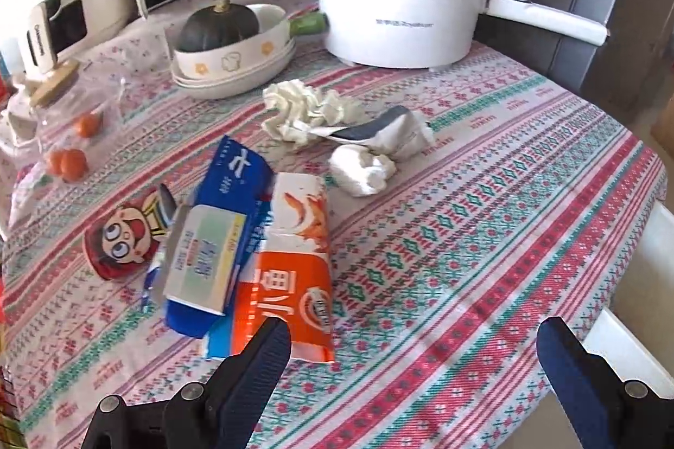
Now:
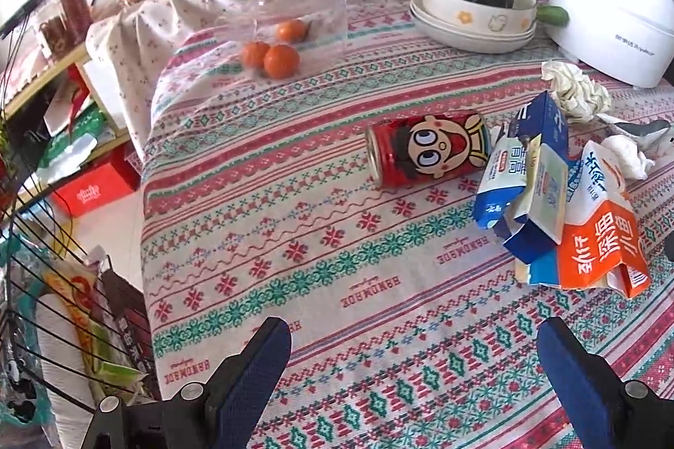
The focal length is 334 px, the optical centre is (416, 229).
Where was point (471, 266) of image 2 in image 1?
[169, 344]
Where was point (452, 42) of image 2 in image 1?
[206, 95]
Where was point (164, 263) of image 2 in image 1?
[17, 365]
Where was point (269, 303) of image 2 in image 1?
[60, 390]
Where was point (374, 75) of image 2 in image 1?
[136, 156]
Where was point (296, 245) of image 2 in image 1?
[69, 341]
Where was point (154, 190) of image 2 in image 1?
[7, 306]
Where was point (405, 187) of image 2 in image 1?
[127, 276]
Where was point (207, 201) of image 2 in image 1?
[31, 310]
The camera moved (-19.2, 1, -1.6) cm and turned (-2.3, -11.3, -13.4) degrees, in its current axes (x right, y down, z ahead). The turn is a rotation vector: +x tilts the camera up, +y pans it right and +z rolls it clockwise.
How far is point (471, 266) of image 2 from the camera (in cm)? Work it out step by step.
Match in image 1: (169, 344)
Lens distortion: too large to triangulate
Depth by eye ~ 23.3 cm
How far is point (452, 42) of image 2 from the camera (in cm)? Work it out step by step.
Match in image 1: (206, 95)
Lens distortion: too large to triangulate
Depth by eye ~ 36.7 cm
